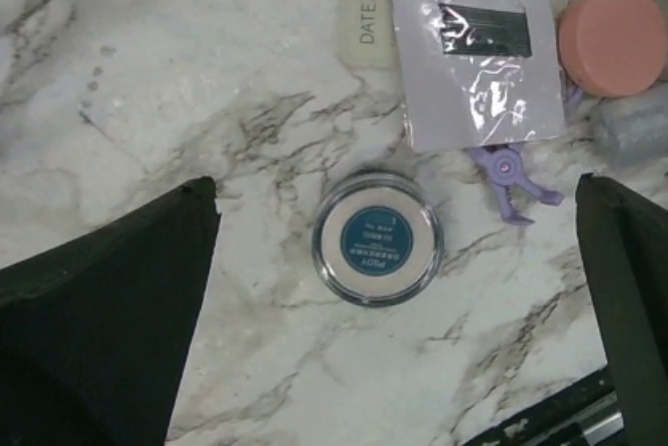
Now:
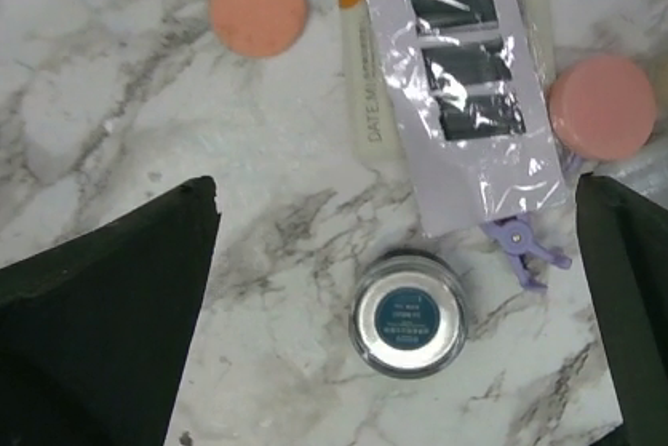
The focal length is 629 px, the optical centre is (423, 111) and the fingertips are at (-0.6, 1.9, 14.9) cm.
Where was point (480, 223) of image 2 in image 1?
[469, 148]
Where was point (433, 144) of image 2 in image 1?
[430, 57]
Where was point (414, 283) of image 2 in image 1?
[390, 203]
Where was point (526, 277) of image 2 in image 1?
[509, 211]
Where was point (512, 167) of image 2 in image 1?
[511, 92]
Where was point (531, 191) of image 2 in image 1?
[527, 120]
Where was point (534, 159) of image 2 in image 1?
[536, 86]
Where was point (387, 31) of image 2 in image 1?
out of view
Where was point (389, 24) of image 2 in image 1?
out of view
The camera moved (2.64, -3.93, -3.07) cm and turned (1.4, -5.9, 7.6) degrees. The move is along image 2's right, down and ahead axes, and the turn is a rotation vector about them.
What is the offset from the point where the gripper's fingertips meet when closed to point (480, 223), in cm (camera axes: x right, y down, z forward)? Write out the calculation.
In image 1: (469, 148)
Lens distortion: small
With the camera's turn undone = (469, 148) rotated by (-1.4, 5.9, -7.6) degrees = (540, 153)
Shift in y = 153 - 223 = -70 px
Pixels from centre = 153 - 111 = 42 px
Depth = (focal length * move down - pixels from centre * move ahead) / shift = (629 * (-3.93) - 42 * (-3.07)) / (-70) = (-2471.97 - (-128.94)) / (-70) = -2343.03 / (-70) = 33.5 cm
Right of the camera = (x - centre x) * depth / focal length = (480 - 423) * 33.5 / 629 = 3.0 cm
Down from the camera = (y - centre y) * depth / focal length = (223 - 111) * 33.5 / 629 = 6.0 cm
From the fingertips = (right, down, depth) - fingertips = (3.0, 6.0, 33.5) - (-0.6, 1.9, 14.9) = (3.6, 4.1, 18.6) cm
Would the fingertips close on that exact spot? no
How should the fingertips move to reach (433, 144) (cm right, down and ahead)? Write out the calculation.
In image 1: (430, 57)
Lens distortion: small
With the camera's turn undone = (430, 57) rotated by (-1.4, 5.9, -7.6) degrees = (489, 67)
Shift in y = 67 - 144 = -77 px
Pixels from centre = 67 - 111 = -44 px
Depth = (focal length * move down - pixels from centre * move ahead) / shift = (629 * (-3.93) - (-44) * (-3.07)) / (-77) = (-2471.97 - 135.08) / (-77) = -2607.05 / (-77) = 33.9 cm
Right of the camera = (x - centre x) * depth / focal length = (433 - 423) * 33.9 / 629 = 0.5 cm
Down from the camera = (y - centre y) * depth / focal length = (144 - 111) * 33.9 / 629 = 1.8 cm
From the fingertips = (right, down, depth) - fingertips = (0.5, 1.8, 33.9) - (-0.6, 1.9, 14.9) = (1.1, -0.1, 19.0) cm
Would the fingertips close on that exact spot? no
